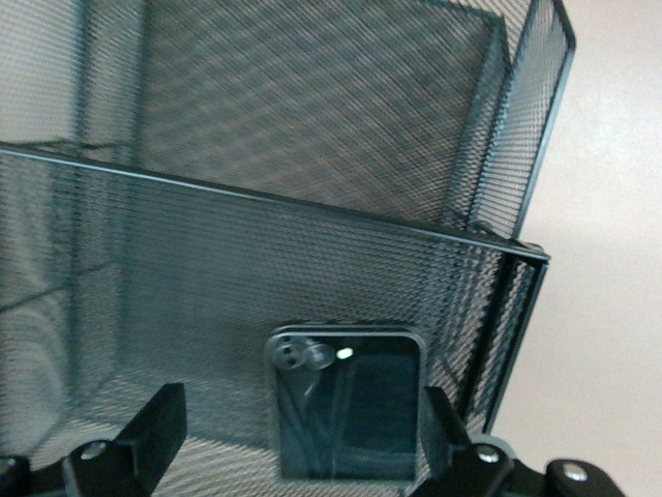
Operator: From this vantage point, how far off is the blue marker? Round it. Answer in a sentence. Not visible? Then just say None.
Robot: None
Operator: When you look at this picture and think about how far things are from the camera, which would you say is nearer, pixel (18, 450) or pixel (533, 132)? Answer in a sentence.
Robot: It looks like pixel (533, 132) is nearer.
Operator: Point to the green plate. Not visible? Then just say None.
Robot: None
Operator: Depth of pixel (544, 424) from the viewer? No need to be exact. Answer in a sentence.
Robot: The depth is 355 millimeters.
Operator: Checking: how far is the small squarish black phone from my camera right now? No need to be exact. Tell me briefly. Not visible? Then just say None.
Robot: 198 millimeters or so.
